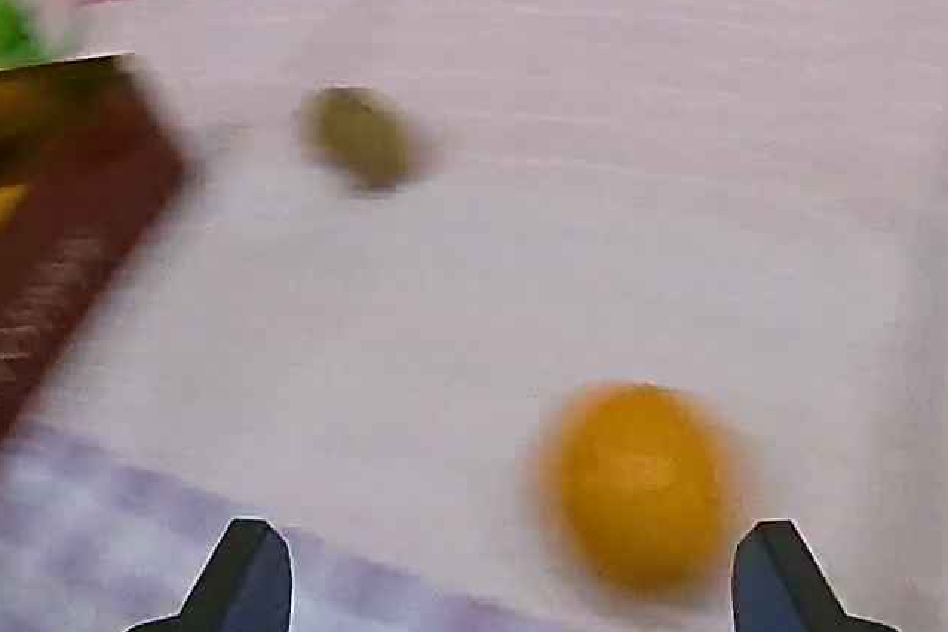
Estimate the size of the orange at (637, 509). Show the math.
Physical size ≈ 3.7 cm
Edges: (637, 384), (637, 592)
Apparent size = 592 - 384 = 208 px
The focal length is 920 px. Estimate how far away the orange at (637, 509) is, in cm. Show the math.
Distance = focal length * physical size / apparent size = 920 * 3.7 / 208 = 16.4 cm
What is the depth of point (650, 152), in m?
0.253
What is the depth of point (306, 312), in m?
0.248
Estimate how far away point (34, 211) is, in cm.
25.0
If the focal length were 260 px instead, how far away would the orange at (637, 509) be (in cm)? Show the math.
Distance = focal length * physical size / apparent size = 260 * 3.7 / 208 = 4.6 cm
